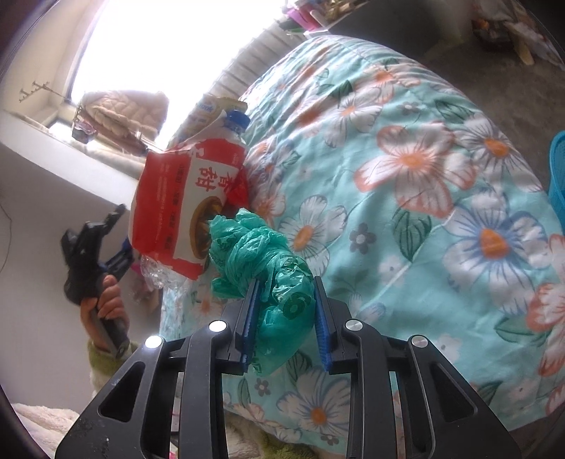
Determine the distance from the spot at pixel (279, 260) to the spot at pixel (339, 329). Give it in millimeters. 53 millimeters.
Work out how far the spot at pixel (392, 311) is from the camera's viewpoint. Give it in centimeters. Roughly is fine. 10 centimeters.
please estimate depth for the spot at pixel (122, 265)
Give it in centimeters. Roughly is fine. 30 centimeters.
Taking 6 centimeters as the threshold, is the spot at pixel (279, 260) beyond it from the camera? Yes.
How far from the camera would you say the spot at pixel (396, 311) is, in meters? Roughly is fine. 0.10 meters.
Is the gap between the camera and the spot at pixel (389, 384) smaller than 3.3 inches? Yes.
